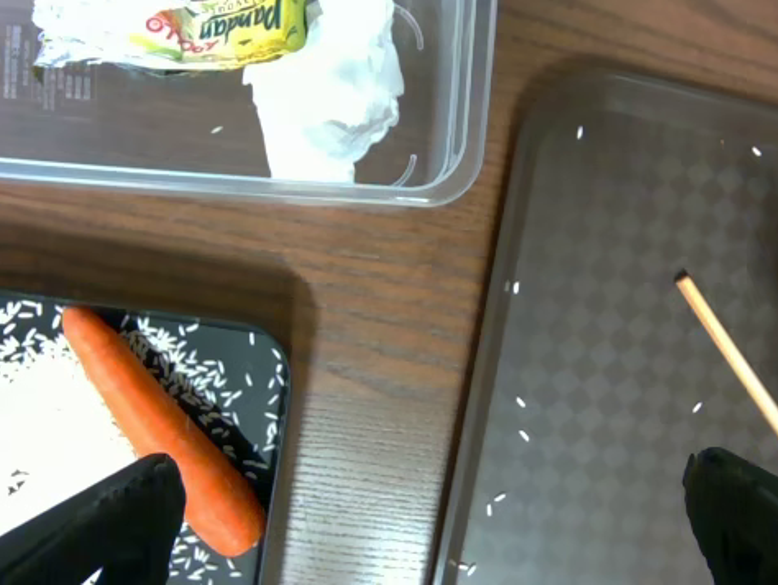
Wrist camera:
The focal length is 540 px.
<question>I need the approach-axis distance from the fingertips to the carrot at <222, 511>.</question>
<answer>approx. 104 millimeters</answer>
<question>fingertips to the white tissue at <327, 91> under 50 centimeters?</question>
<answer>yes</answer>
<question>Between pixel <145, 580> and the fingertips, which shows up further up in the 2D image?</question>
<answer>the fingertips</answer>
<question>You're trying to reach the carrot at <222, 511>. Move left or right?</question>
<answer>left</answer>
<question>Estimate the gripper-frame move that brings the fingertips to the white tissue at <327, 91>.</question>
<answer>left: 50 millimeters, up: 46 millimeters, forward: 191 millimeters</answer>
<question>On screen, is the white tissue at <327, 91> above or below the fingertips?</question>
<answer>above</answer>
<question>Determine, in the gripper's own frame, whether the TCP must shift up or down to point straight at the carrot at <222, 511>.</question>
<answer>down</answer>
